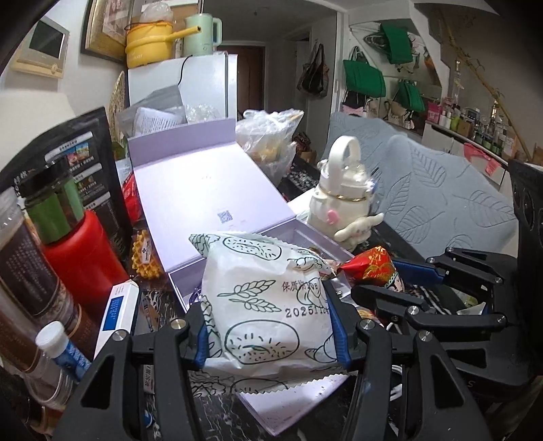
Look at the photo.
Which of the grey sofa located at (441, 193) and the open lilac box located at (210, 190) is the camera farther from? the grey sofa
Which of the plastic bag located at (272, 136) and the white bread packet located at (261, 305) is the camera farther from? the plastic bag
Which of the point at (300, 93) and the blue-white carton located at (117, 315) is the camera farther from? the point at (300, 93)
Which of the point at (361, 256) and the point at (329, 358) is the camera farther from? the point at (361, 256)
Which of the point at (394, 319) and the point at (409, 80) is the camera farther from? the point at (409, 80)
Which of the point at (397, 122) and the point at (348, 310) is the camera farther from? the point at (397, 122)
how far is the white bread packet located at (261, 305) from the grey sofa located at (441, 193) in real life
Use centimetres. roughly 56.5 centimeters
